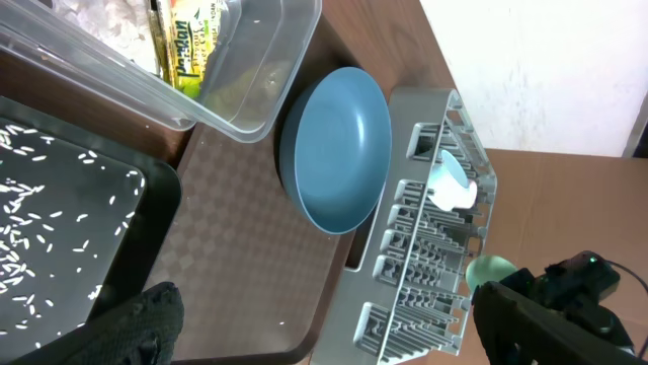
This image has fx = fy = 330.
How far does the camera sit from pixel [189, 253], in inches? Answer: Approximately 12 inches.
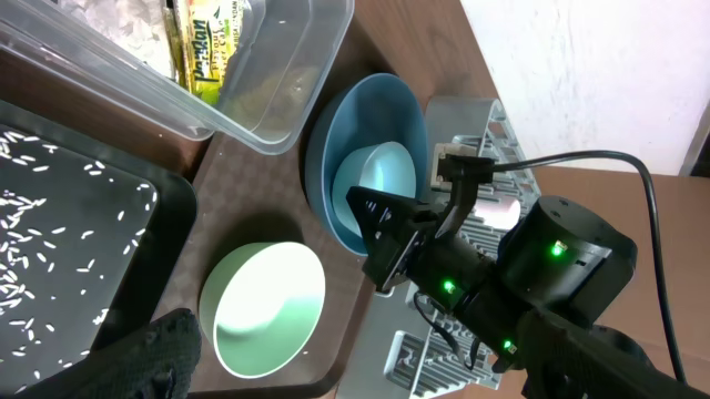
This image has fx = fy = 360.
How far does the camera sit from pixel [145, 317], in inches? Answer: Approximately 9 inches.
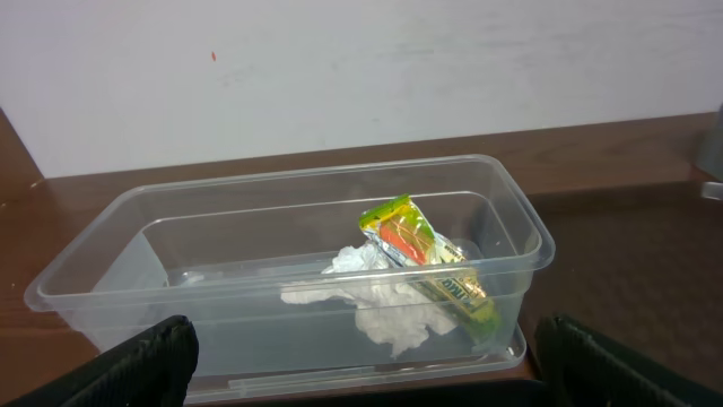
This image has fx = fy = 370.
How far does the camera sit from pixel [568, 299], in inches? Answer: Approximately 12 inches.
